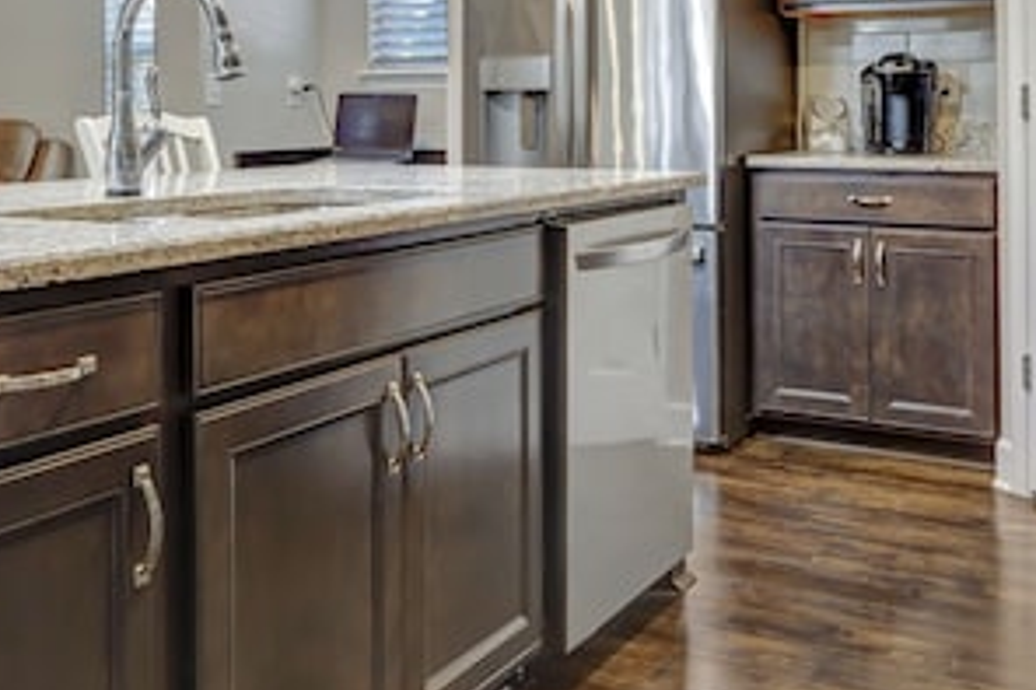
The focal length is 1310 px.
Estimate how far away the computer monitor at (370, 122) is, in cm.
519.9
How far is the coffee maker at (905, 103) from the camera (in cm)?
428.5
